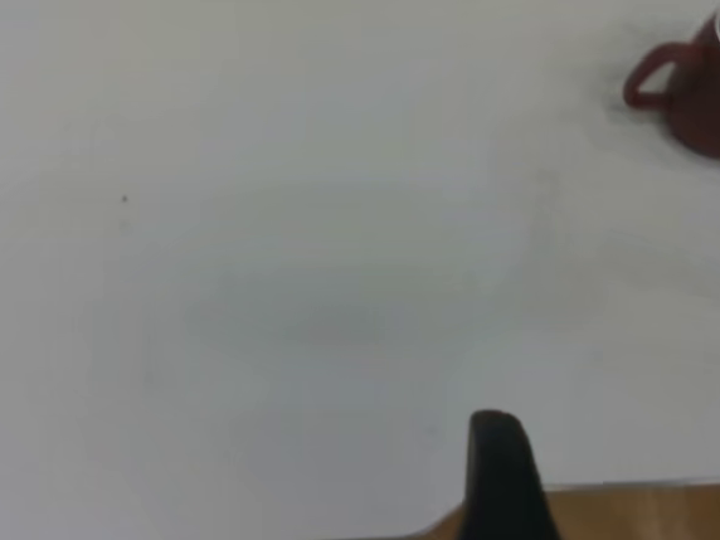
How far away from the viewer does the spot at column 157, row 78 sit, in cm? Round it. 58 cm.
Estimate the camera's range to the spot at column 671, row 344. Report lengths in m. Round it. 0.48 m.
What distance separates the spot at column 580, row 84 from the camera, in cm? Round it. 58 cm.
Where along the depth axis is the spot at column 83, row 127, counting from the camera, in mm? 559 mm.
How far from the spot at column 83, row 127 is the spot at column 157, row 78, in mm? 65 mm.
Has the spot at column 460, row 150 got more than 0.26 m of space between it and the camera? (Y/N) Y.
